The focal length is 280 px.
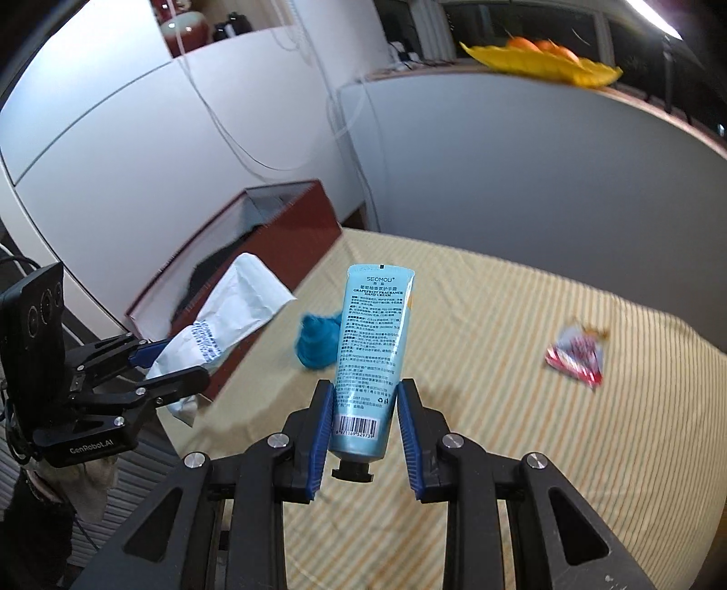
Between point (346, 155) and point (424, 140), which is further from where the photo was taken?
point (346, 155)

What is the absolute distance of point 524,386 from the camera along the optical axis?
210 millimetres

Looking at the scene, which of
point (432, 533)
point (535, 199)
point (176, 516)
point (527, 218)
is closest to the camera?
point (176, 516)

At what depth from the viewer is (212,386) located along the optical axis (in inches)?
11.68

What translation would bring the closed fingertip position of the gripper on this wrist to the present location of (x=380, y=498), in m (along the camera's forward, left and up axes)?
(0.060, -0.011, -0.109)

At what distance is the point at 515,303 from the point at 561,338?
0.205ft

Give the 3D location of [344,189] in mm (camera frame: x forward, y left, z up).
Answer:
(648, 52, 315)

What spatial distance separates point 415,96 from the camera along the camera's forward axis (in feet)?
1.37

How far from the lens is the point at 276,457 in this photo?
0.07m

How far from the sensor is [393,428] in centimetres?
22.5

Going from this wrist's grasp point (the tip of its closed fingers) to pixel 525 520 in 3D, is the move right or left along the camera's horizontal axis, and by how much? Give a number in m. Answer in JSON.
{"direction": "right", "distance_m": 0.040}

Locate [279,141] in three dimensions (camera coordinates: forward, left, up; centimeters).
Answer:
(46.0, 16.9, 34.4)

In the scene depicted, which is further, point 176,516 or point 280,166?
point 280,166

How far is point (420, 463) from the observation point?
7.2 centimetres

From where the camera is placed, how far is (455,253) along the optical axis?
1.083 feet

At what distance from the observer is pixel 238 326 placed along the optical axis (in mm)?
168

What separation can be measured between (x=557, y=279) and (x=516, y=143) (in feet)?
0.98

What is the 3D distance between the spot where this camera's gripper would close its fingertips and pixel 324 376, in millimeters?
157

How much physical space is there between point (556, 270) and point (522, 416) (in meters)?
0.48

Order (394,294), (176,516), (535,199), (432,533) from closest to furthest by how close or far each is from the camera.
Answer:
1. (176,516)
2. (394,294)
3. (432,533)
4. (535,199)

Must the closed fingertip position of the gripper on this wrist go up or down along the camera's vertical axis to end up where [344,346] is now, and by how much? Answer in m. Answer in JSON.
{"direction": "up", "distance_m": 0.023}

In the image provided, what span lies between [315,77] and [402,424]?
672 millimetres

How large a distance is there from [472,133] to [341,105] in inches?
12.16

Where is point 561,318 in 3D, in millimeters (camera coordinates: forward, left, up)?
(235, -200, -3)

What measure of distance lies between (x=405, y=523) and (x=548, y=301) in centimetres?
25.1

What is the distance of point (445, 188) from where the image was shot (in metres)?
0.56

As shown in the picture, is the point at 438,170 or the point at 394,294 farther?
the point at 438,170
